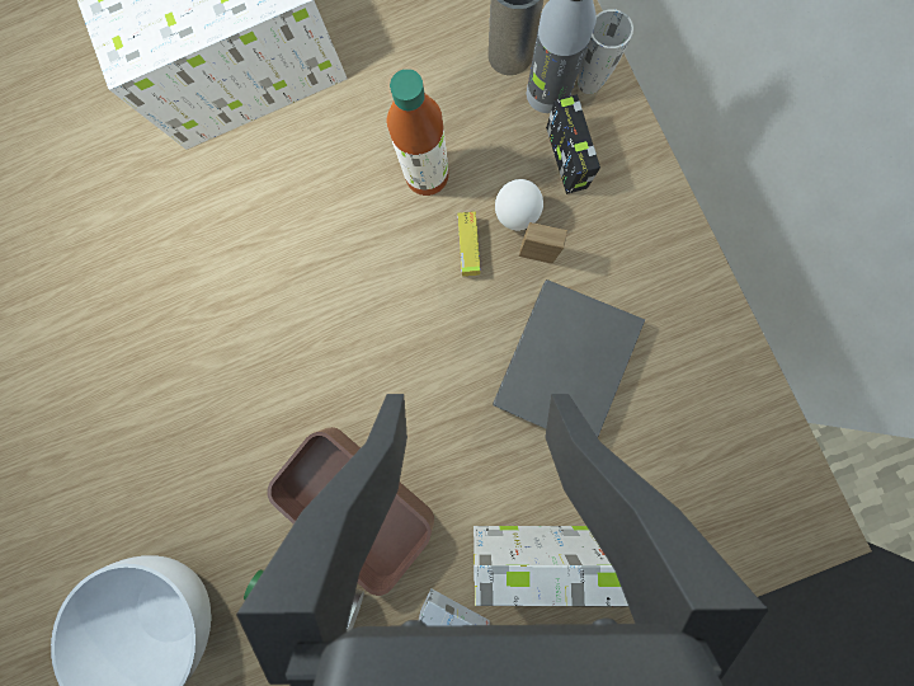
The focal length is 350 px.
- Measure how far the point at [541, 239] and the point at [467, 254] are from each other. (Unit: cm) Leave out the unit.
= 9
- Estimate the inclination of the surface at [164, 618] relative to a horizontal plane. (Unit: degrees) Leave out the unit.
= 0
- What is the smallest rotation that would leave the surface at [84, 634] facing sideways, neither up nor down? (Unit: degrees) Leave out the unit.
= 23
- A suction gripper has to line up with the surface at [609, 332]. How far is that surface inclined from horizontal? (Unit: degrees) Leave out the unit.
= 0
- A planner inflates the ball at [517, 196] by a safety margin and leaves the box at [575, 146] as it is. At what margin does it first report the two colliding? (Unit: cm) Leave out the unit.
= 4
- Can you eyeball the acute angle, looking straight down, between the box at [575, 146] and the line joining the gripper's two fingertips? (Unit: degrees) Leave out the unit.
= 76
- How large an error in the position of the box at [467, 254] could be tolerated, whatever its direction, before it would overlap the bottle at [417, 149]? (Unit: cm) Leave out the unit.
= 5
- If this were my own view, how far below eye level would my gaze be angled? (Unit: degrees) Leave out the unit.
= 85
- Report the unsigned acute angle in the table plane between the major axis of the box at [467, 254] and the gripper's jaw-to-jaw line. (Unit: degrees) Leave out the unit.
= 86
